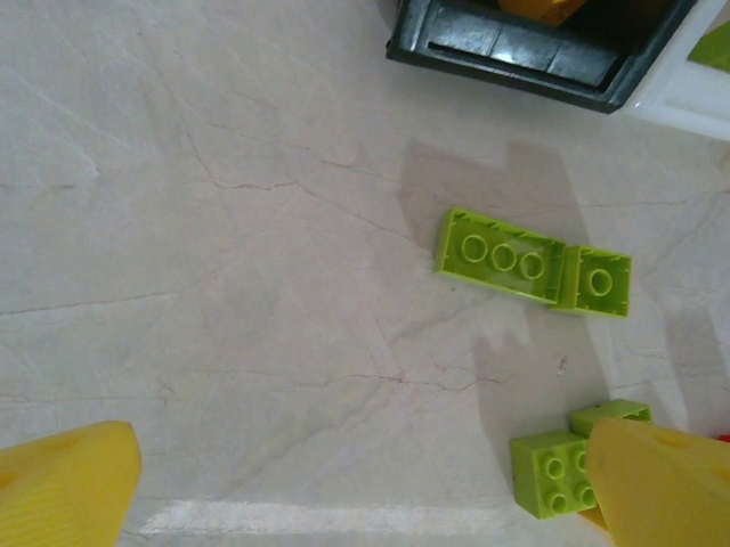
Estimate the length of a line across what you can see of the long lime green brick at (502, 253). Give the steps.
Physical span ~ 3.1 cm
Edges: (493, 287), (510, 224)
Span in pixels = sqrt((510 - 493)**2 + (287 - 224)**2) = 65 px
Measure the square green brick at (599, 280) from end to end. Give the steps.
Physical span ~ 3.5 cm
Edges: (562, 277), (630, 284)
Span in pixels = sqrt((630 - 562)**2 + (284 - 277)**2) = 68 px
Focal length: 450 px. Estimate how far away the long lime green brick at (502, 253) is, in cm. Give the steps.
Depth = focal length * physical span / span in pixels = 450 * 3.1 / 65 = 21.5 cm
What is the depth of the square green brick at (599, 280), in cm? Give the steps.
Depth = focal length * physical span / span in pixels = 450 * 3.5 / 68 = 23.2 cm
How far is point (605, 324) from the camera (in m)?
0.24
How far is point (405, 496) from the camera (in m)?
0.20
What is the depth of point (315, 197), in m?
0.21
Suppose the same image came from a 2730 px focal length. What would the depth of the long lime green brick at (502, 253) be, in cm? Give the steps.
Depth = focal length * physical span / span in pixels = 2730 * 3.1 / 65 = 130.2 cm
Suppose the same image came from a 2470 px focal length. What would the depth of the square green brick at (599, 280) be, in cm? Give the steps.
Depth = focal length * physical span / span in pixels = 2470 * 3.5 / 68 = 127.1 cm
